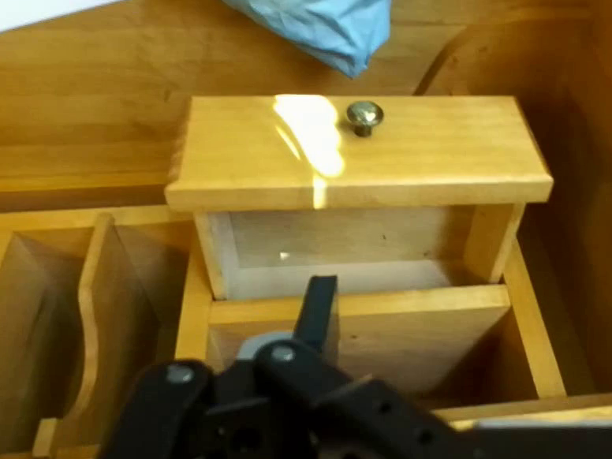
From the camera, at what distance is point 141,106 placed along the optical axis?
1.843 ft

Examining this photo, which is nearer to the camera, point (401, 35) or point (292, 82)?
point (401, 35)

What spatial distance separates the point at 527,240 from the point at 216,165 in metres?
0.367

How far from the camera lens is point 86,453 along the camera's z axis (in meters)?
0.327

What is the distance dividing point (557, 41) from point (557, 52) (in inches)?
0.42

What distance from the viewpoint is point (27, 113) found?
56.7cm

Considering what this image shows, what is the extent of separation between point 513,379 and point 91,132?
44.3 cm

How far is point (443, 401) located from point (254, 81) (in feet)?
1.082

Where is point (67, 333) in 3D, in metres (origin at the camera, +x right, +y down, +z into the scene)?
(-0.194, 0.085, 0.510)

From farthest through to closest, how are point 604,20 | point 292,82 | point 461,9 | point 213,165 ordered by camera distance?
point 292,82, point 461,9, point 604,20, point 213,165

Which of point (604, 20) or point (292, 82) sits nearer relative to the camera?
point (604, 20)

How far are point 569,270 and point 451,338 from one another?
17.9 cm

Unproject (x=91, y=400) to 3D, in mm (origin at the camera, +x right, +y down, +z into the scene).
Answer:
(-129, 104, 377)

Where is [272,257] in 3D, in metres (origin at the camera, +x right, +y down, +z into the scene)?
(-0.025, 0.022, 0.453)

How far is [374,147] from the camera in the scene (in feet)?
1.076

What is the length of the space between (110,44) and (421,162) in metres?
0.320

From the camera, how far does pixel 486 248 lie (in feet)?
1.309

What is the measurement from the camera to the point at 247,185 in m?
0.313

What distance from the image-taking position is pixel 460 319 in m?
0.385

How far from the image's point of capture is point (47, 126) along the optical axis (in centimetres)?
57.8

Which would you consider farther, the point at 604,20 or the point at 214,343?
the point at 604,20

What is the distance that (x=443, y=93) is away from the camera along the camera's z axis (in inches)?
20.51

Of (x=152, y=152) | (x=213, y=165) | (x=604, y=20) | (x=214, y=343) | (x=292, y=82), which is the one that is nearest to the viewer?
(x=213, y=165)
